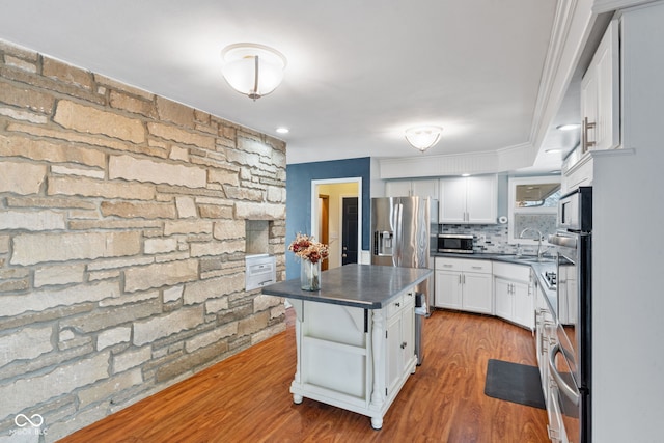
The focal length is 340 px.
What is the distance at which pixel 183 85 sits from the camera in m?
2.63

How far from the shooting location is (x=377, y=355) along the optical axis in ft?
7.69

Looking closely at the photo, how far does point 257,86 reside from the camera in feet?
6.89

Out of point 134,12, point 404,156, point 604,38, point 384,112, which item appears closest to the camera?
point 604,38

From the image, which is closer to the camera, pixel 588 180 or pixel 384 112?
pixel 588 180

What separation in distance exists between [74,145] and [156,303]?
4.25ft

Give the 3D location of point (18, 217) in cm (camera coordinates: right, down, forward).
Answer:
(-186, -2, 201)

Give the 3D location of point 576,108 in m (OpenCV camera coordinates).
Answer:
(1.53, -0.71, 2.13)

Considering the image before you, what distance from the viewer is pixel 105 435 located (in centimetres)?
222

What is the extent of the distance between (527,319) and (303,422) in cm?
330

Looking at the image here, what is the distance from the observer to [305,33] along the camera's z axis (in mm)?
1899

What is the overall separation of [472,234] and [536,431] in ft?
11.5

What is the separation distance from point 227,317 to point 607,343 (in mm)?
3110

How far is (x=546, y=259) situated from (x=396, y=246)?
6.54ft

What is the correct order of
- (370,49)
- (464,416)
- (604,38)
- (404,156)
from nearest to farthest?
(604,38), (370,49), (464,416), (404,156)

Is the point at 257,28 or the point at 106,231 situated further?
the point at 106,231

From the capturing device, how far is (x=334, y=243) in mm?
7141

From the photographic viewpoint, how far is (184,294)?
3.00m

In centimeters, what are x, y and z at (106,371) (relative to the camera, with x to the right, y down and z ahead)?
(-160, 107, 242)

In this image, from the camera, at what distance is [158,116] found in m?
2.81

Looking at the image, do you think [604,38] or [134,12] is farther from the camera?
[134,12]

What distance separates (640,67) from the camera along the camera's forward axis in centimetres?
111

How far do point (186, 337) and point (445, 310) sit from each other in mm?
3827
